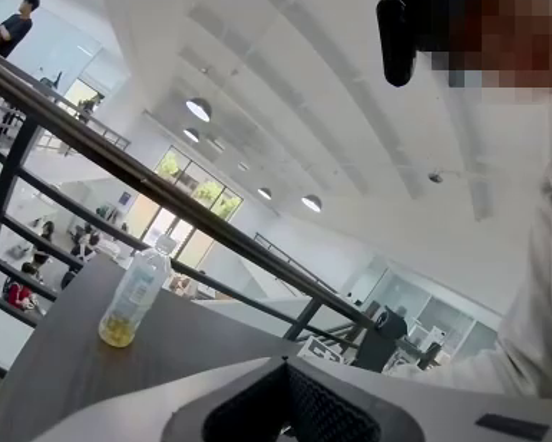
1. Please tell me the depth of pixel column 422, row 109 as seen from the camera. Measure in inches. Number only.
98
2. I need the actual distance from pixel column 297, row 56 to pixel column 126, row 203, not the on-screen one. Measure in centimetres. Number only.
644
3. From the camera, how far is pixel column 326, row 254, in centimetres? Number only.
565
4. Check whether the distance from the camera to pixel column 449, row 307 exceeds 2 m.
Yes.
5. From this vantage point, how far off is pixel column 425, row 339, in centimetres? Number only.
376
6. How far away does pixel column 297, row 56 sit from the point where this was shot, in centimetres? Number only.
314
